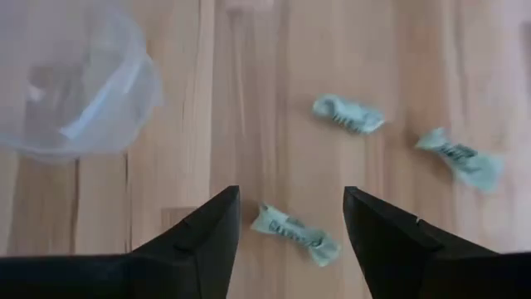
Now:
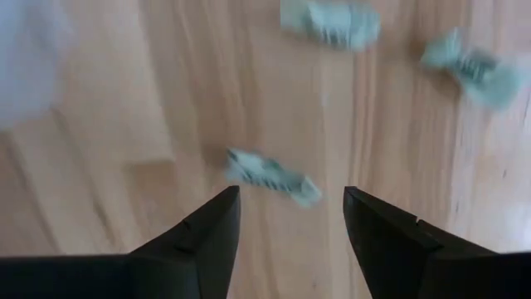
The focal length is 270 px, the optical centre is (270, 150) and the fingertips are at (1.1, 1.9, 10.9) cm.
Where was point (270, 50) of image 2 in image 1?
[303, 130]
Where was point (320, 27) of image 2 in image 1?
[341, 116]
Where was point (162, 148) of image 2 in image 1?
[202, 196]
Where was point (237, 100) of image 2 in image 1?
[272, 164]
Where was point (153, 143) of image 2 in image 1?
[196, 191]
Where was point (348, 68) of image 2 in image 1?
[361, 150]
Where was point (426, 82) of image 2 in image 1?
[424, 168]
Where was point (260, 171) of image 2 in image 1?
[285, 223]
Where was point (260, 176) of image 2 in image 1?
[285, 226]
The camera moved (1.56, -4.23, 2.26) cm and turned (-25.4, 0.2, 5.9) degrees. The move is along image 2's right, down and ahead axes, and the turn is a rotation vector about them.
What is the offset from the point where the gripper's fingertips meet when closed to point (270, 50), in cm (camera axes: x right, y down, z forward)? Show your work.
Same point in image 1: (303, 130)
Lens distortion: small
With the camera's turn undone = (303, 130) rotated by (25.4, -0.2, -5.9) degrees = (297, -7)
Parallax in y = -7 - 50 = -57 px
Pixels from centre = -7 - 150 = -157 px
Depth = (focal length * move down - pixels from centre * move ahead) / parallax = (270 * (-4.23) - (-157) * 2.26) / (-57) = (-1142.1 - (-354.82)) / (-57) = -787.28 / (-57) = 13.8 cm
Right of the camera = (x - centre x) * depth / focal length = (270 - 270) * 13.8 / 270 = 0.0 cm
Down from the camera = (y - centre y) * depth / focal length = (50 - 150) * 13.8 / 270 = -5.1 cm
Offset = (right, down, depth) - fingertips = (0.0, -5.1, 13.8) - (1.1, 1.9, 10.9) = (-1.1, -7.0, 2.9) cm
Is that point where the fingertips would close? no
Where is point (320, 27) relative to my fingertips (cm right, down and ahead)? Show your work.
Same point in image 1: (341, 116)
Lens distortion: small
With the camera's turn undone = (341, 116) rotated by (25.4, -0.2, -5.9) degrees = (341, -31)
Parallax in y = -31 - 27 = -58 px
Pixels from centre = -31 - 150 = -181 px
Depth = (focal length * move down - pixels from centre * move ahead) / parallax = (270 * (-4.23) - (-181) * 2.26) / (-58) = (-1142.1 - (-409.06)) / (-58) = -733.04 / (-58) = 12.6 cm
Right of the camera = (x - centre x) * depth / focal length = (320 - 270) * 12.6 / 270 = 2.3 cm
Down from the camera = (y - centre y) * depth / focal length = (27 - 150) * 12.6 / 270 = -5.7 cm
Offset = (right, down, depth) - fingertips = (2.3, -5.7, 12.6) - (1.1, 1.9, 10.9) = (1.2, -7.6, 1.7) cm
Is that point where the fingertips would close? no
